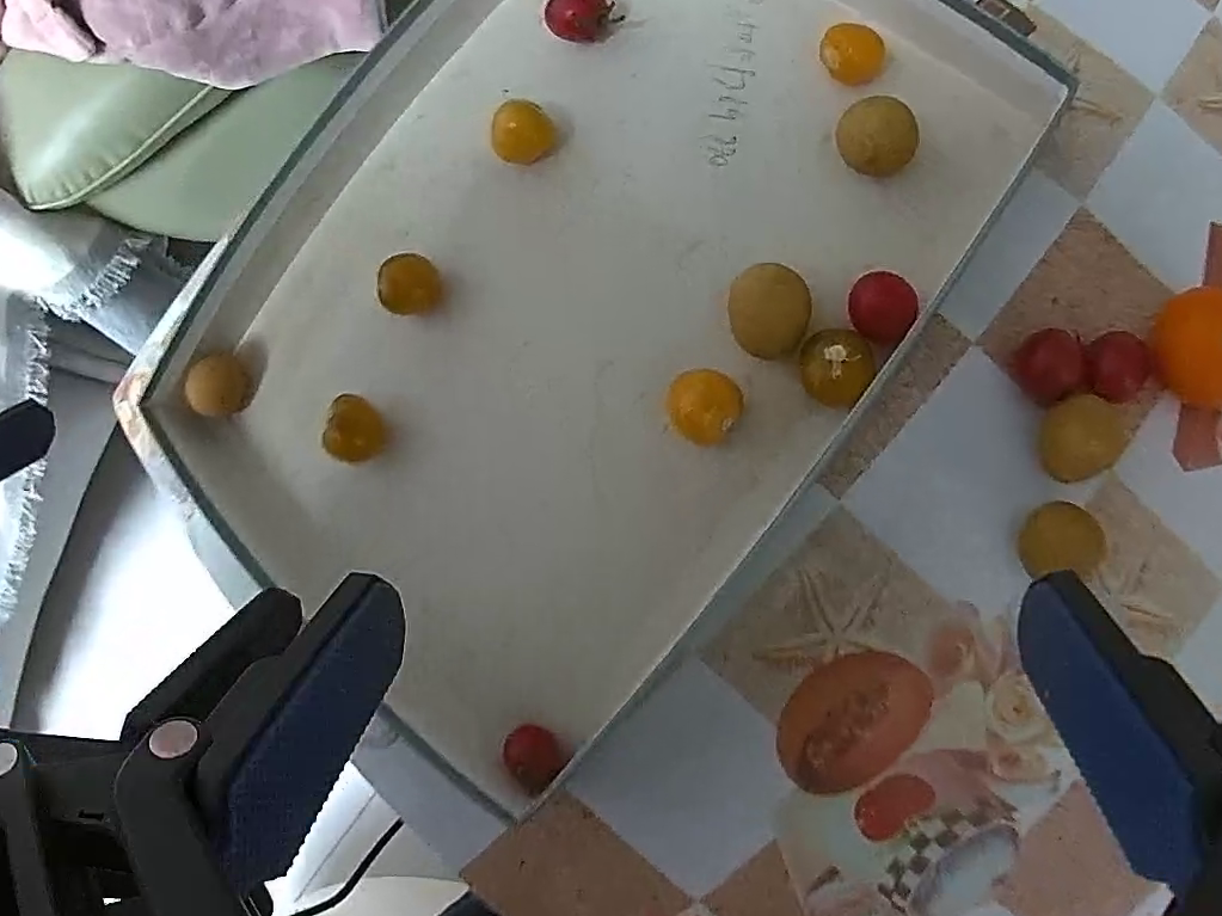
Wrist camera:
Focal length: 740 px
Suppose wrapping paper unrolled sideways across the frame reached the round brownish-yellow fruit at (769, 302) first and the large orange at (1207, 345) second. Which edge, right or left, did it start at?
Left.
If the aim is to nudge the large orange at (1207, 345) so it ends up further from the round brownish-yellow fruit at (769, 302), should the gripper contact the large orange at (1207, 345) on its left or right side from the camera's perspective?
Left.
